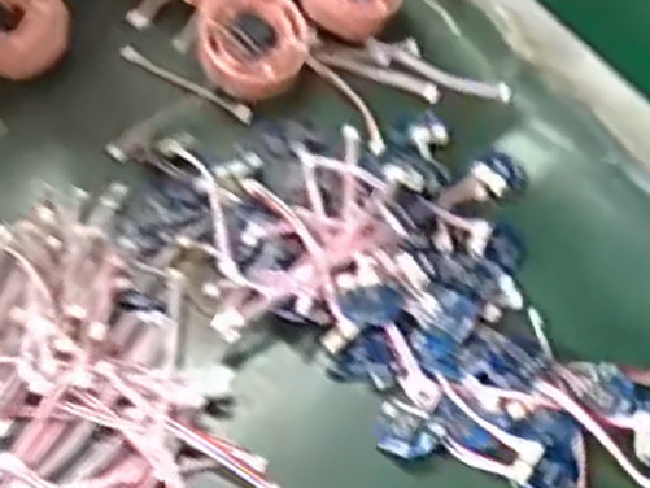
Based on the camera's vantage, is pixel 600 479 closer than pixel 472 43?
Yes

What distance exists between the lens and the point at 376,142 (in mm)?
530

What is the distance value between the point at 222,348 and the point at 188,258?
0.157 ft

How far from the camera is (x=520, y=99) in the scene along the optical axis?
1.759 ft

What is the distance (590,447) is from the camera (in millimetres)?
401

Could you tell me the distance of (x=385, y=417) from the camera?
412 mm

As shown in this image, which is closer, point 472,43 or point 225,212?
point 225,212

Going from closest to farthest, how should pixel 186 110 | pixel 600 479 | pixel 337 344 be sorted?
pixel 600 479 < pixel 337 344 < pixel 186 110

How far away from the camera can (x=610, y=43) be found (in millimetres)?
971

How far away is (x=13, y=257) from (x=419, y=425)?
7.47 inches

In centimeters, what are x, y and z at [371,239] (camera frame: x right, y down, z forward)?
(2.1, -0.2, 45.9)

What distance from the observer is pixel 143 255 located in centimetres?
47.9

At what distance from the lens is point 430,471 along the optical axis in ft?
1.31

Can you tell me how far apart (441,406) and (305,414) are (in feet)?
0.18

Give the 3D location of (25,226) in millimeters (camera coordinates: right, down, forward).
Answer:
(-135, -8, 475)

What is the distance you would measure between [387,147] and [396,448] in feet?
0.59

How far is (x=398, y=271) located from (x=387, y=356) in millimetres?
40

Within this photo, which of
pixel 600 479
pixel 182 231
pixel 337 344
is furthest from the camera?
pixel 182 231

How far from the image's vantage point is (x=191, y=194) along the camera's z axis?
1.620ft

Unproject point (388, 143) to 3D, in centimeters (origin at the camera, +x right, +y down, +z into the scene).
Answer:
(3.3, -5.2, 53.2)

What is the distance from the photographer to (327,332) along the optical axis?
434 mm

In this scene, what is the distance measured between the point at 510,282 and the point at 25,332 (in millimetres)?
208
